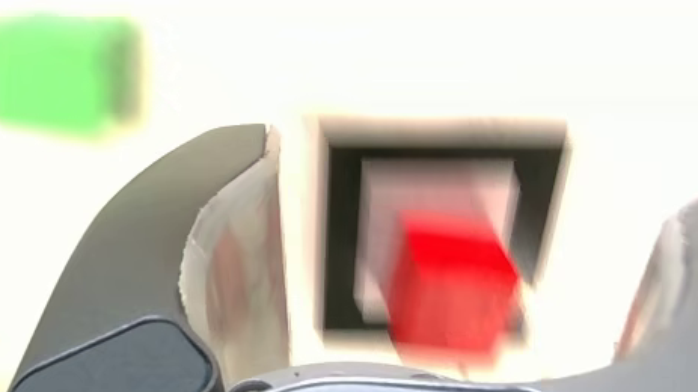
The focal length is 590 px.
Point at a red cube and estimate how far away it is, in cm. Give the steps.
Pixel: (445, 284)
Opposite edges: (448, 358), (461, 215)
Span in the image = sqrt((461 - 448)^2 + (358 - 215)^2) = 144 px
Physical span: about 5.7 cm
Depth = focal length * physical span / span in the image = 590 * 5.7 / 144 = 23.4 cm
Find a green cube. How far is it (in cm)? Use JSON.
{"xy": [62, 73], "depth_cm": 18.3}
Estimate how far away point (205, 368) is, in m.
0.066
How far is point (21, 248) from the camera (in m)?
0.258
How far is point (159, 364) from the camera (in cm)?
6.7
